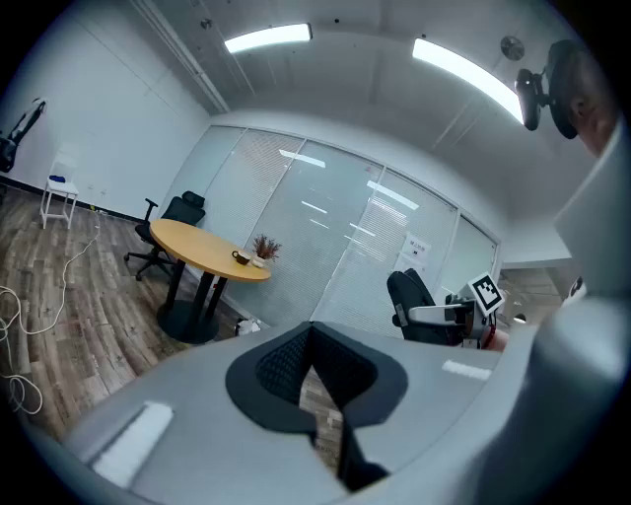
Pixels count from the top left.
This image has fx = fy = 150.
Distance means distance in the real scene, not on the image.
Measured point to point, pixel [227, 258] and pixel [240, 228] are 0.94 m apart.
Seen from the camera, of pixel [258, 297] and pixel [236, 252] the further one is pixel [258, 297].
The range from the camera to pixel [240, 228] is 1.75 m.
